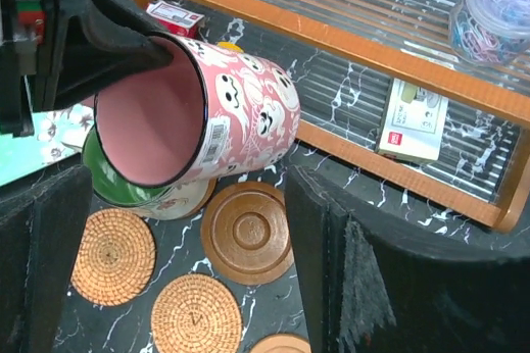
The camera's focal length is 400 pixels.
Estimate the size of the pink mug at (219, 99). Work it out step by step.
Real span ~ 13.0 cm
Edge pixels: (96, 120), (294, 88)
Span in the image = sqrt((294 - 96)**2 + (120 - 88)**2) = 201 px
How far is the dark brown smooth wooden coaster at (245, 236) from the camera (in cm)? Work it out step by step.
Real span ~ 10.6 cm
Edge pixels: (237, 184), (253, 284)
Span in the image = sqrt((253 - 237)**2 + (284 - 184)**2) = 101 px
Depth = focal length * real span / span in the image = 400 * 10.6 / 101 = 42.0 cm
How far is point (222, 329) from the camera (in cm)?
41.1
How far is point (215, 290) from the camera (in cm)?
42.5
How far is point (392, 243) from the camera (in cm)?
7.4
